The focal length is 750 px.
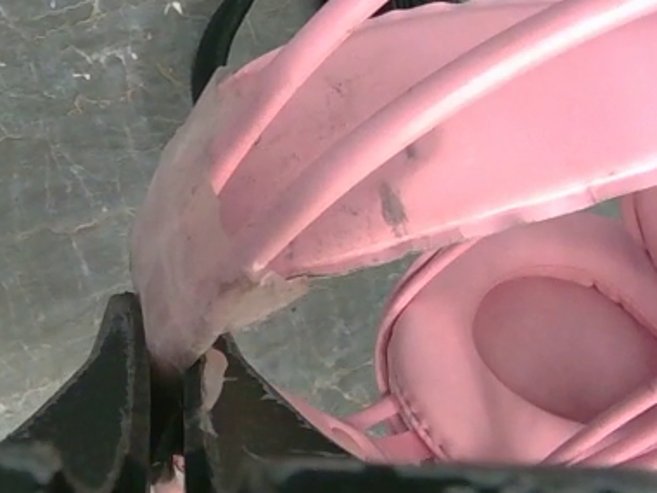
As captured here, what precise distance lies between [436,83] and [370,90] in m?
0.01

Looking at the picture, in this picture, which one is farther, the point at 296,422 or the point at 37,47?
the point at 37,47

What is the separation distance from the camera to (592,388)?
224 mm

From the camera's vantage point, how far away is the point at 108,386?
94mm

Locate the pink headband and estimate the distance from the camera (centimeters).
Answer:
(474,132), 11.5 centimeters

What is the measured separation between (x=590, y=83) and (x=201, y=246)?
2.52 inches

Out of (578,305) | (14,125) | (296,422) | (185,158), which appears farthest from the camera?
(14,125)

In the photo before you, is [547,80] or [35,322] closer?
[547,80]

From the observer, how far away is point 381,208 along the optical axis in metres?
0.11

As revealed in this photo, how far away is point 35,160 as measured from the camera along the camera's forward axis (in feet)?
1.25

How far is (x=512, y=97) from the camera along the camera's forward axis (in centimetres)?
11.9

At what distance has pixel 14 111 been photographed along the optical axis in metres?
0.37

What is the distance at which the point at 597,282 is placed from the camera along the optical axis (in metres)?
0.23

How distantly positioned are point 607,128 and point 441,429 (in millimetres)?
126

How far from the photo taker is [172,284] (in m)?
0.11

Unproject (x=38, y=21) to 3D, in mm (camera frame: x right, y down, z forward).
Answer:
(-157, -123, 381)

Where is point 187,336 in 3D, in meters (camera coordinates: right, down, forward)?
(-0.020, 0.013, 0.106)

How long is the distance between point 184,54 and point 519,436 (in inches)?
11.93
